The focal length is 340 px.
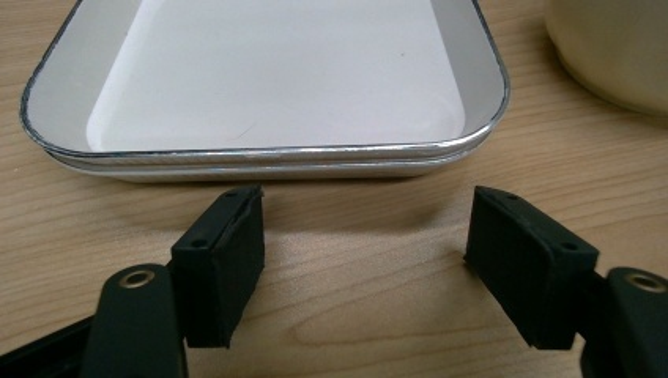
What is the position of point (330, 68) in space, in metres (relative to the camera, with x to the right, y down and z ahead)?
(-0.002, -0.051, 0.143)

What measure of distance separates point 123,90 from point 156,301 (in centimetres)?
11.3

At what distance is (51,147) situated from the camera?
9.3 centimetres

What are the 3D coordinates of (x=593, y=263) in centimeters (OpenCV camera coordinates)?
(4.8, 1.4, 6.2)

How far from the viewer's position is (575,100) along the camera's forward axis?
142 mm

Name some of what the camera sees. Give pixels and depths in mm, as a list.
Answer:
- white tray [268,77]: 140 mm

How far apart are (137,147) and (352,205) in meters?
0.080

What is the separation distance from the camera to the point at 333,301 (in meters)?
0.099

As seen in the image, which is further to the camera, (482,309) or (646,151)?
(646,151)

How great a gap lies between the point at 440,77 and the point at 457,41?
0.65 inches

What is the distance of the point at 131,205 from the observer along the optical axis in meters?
0.113

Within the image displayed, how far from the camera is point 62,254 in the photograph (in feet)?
0.343

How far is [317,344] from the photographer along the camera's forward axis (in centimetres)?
9.3

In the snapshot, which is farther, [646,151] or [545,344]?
[646,151]

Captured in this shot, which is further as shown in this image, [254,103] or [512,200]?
[254,103]

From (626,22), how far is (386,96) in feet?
0.263

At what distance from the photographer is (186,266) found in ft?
0.206

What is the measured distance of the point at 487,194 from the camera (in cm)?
8.5
